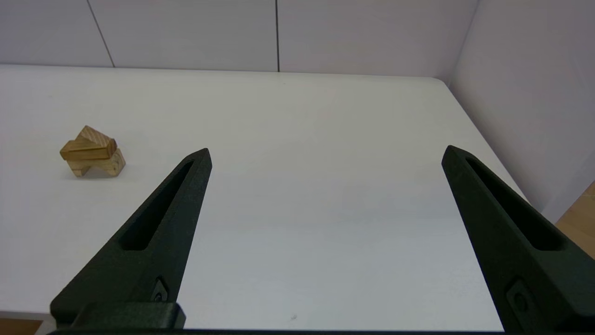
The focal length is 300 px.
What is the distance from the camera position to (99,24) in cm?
59.0

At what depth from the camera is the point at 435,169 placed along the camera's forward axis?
1.376ft

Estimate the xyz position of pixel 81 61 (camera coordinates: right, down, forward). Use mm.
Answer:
(-470, -234, 645)

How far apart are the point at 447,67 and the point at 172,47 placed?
571 millimetres

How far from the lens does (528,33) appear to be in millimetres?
420

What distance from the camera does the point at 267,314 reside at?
10.29 inches

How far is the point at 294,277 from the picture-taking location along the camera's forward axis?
0.949ft

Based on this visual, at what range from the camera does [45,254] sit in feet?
1.00

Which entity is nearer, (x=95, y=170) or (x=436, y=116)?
(x=95, y=170)

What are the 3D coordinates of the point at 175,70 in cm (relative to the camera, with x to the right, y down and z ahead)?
(-26.9, -21.6, 65.5)

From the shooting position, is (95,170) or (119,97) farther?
(119,97)

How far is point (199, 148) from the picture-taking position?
44.8cm

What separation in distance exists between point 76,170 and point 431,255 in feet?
1.47

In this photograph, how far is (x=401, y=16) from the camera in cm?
56.1

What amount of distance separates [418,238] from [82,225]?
37.3cm

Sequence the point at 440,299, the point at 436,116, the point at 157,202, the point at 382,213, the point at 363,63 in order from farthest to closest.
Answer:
1. the point at 363,63
2. the point at 436,116
3. the point at 382,213
4. the point at 440,299
5. the point at 157,202

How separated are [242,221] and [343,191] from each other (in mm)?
131
